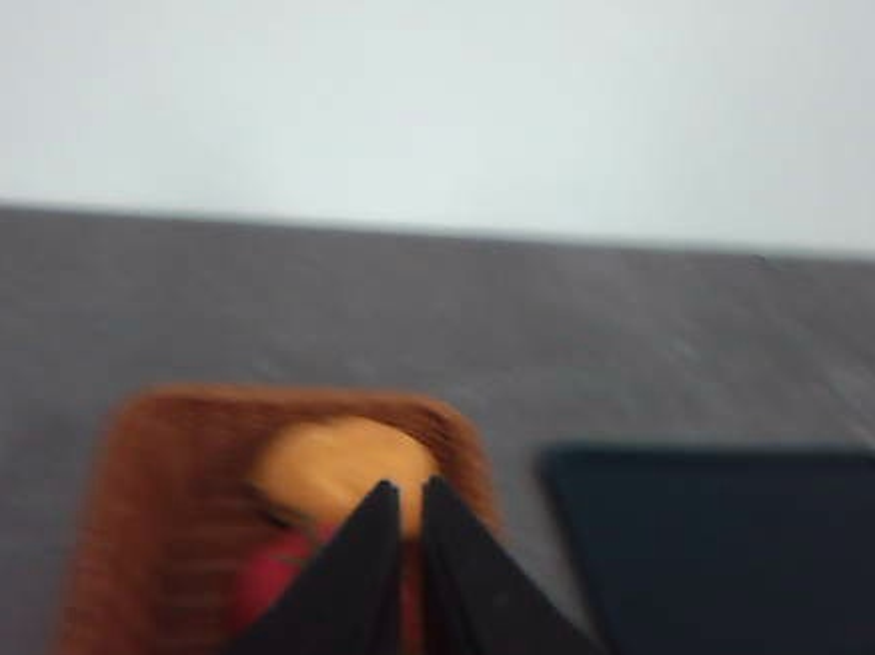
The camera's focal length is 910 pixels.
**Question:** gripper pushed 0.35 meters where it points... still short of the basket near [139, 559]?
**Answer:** no

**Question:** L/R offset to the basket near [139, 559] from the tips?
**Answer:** left by 5.2 inches

